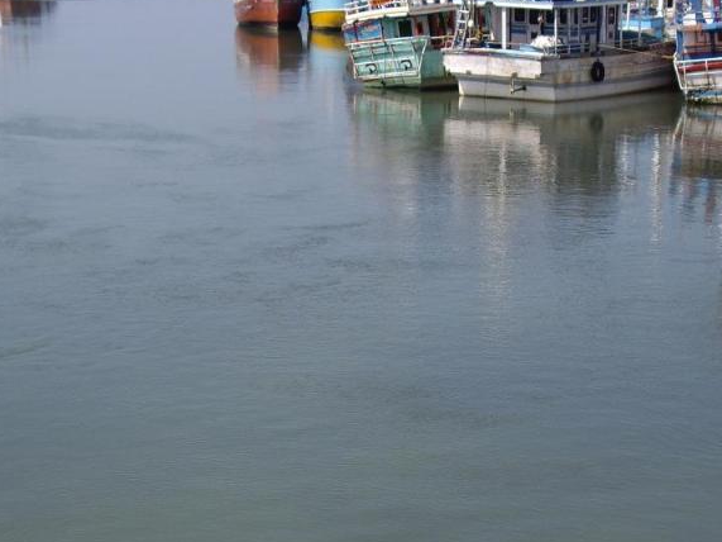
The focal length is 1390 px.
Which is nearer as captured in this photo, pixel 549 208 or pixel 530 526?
pixel 530 526

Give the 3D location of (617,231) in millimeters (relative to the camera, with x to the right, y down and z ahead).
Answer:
(5095, -788, 27651)

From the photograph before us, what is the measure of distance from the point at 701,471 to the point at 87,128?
94.1 ft

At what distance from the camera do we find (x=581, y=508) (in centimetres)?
1438

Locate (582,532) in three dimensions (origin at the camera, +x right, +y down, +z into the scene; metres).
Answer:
(2.24, 2.63, 13.87)

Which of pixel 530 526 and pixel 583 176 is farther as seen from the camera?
pixel 583 176

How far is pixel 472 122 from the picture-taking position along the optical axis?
42.3 meters

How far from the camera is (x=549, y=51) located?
44572 mm

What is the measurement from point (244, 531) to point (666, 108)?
33.7 meters

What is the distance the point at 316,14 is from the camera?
74.5 metres

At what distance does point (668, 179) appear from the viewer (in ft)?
109

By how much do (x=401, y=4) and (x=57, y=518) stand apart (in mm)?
37452

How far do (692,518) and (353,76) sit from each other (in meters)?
40.8

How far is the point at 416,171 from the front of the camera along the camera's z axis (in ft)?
112

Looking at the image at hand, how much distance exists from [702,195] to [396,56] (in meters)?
18.6

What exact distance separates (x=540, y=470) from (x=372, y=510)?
2.12m

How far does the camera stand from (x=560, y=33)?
149 ft

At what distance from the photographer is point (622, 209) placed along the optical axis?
97.7ft

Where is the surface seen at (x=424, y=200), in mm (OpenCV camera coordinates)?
(1384, -1517, 30555)

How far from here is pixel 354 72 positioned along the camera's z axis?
5073 centimetres
